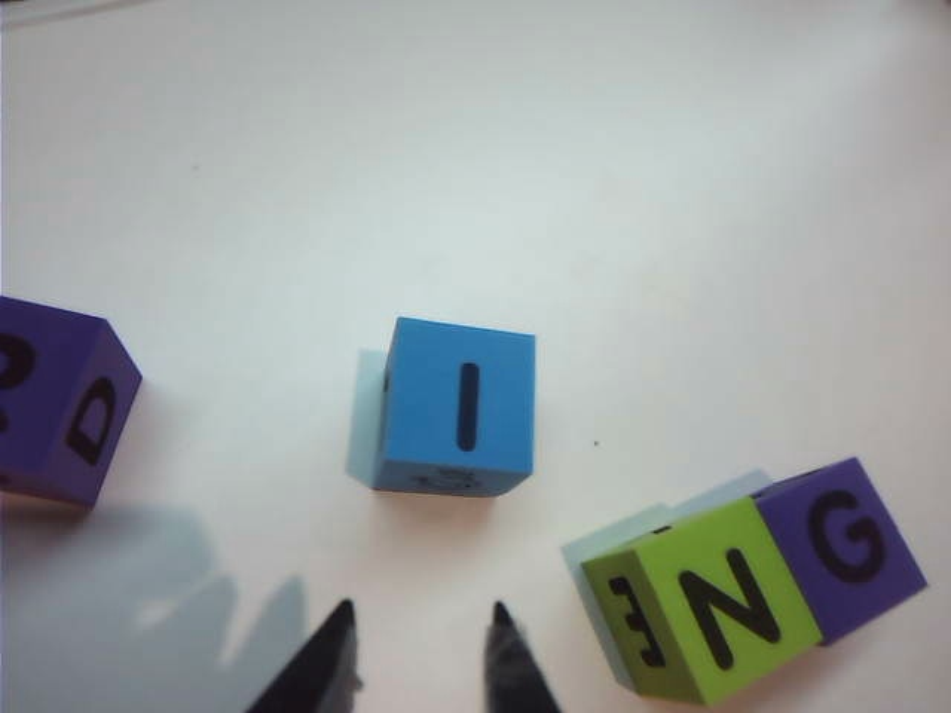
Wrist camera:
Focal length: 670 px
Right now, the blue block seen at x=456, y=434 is 12.6 cm from the gripper tips.
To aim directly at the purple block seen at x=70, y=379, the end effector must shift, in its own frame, down.
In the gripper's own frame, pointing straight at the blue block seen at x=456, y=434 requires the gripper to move down.
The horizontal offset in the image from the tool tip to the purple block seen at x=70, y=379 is 11.4 cm to the left.
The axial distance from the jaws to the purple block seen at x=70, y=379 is 10.5 cm.
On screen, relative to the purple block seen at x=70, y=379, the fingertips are lower.
